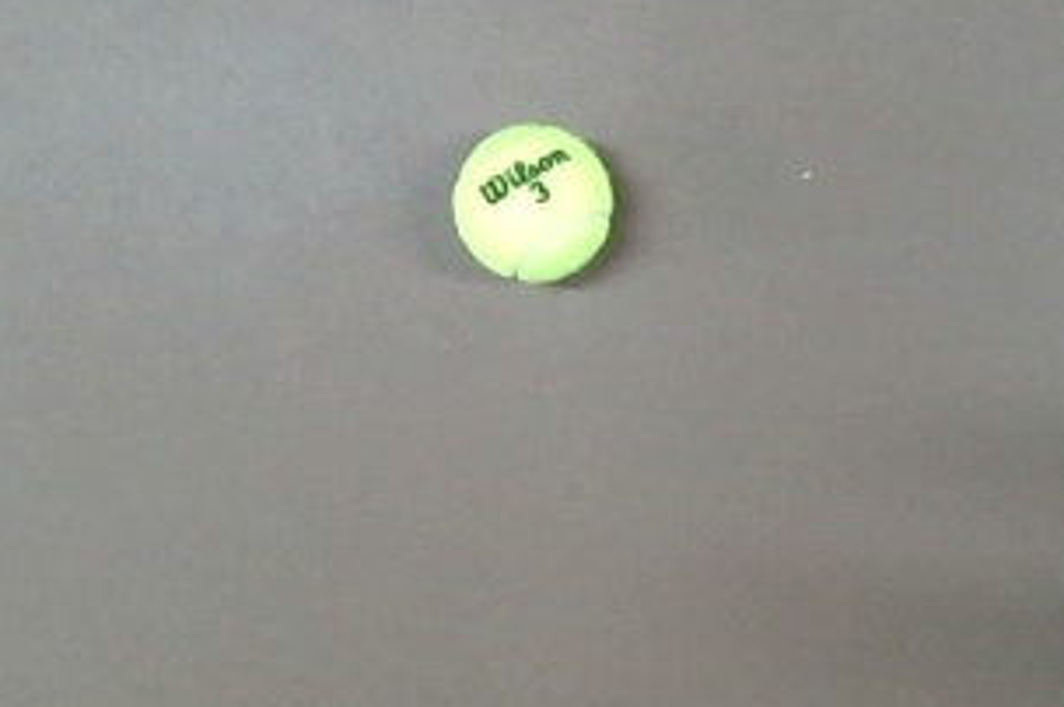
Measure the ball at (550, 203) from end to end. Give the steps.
Physical size ~ 6.8 cm
Opposite edges: (453, 203), (614, 203)
Size in the image = 614 - 453 = 161 px
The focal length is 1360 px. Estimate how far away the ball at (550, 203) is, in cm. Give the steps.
Distance = focal length * physical size / size in the image = 1360 * 6.8 / 161 = 57.4 cm
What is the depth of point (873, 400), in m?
0.623
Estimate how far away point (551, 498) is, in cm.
63.6
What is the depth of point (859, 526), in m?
0.628
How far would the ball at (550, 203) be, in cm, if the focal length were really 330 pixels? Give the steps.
Distance = focal length * physical size / size in the image = 330 * 6.8 / 161 = 13.9 cm
